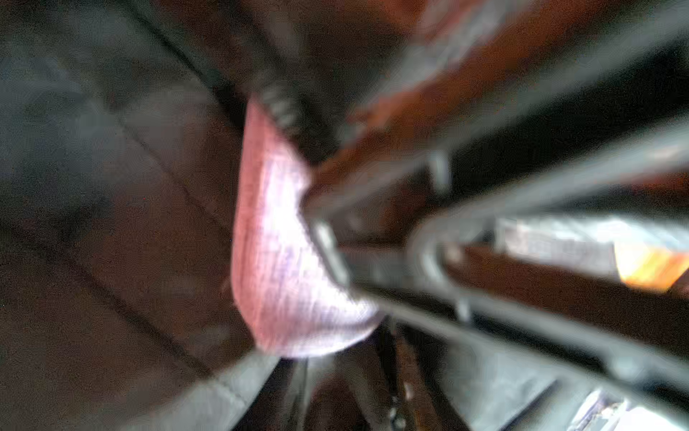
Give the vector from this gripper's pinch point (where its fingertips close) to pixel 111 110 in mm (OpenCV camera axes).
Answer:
(-69, -78, -23)

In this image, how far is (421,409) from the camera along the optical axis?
0.06m

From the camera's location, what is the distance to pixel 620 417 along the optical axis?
31.0 centimetres

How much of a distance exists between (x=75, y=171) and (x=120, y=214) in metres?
0.01

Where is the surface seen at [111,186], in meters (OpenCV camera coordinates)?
(-0.074, -0.007, 0.075)

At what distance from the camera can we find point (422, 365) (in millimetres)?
78

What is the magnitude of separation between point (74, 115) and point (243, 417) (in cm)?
8.9

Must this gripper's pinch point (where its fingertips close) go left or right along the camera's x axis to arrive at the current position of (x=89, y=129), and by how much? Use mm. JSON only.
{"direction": "left", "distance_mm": 73}

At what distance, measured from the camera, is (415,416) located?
0.06 meters

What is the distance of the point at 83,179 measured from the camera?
0.234 ft

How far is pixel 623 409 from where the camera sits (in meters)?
0.30

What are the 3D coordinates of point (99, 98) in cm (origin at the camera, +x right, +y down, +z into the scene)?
(-7.1, -3.0, 6.9)

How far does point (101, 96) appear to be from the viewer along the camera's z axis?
69mm

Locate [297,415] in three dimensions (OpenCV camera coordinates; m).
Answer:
(-0.015, 0.058, 0.073)

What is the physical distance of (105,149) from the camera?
7.2 centimetres

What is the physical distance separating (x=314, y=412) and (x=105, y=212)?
105 millimetres

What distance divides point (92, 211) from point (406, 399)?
107 millimetres

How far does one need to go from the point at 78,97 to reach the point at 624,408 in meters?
0.55

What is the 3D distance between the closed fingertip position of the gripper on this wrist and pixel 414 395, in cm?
3.4

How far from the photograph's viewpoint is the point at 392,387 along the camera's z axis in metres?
0.10
